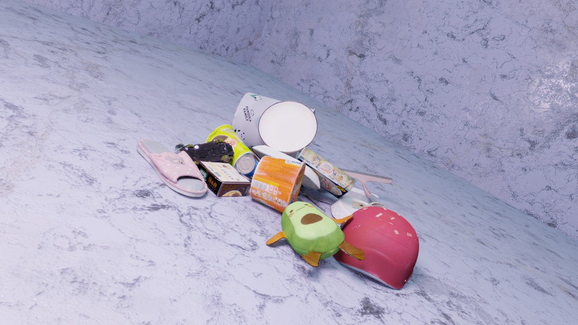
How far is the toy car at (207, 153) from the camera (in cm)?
115.4
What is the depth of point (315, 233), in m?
0.909
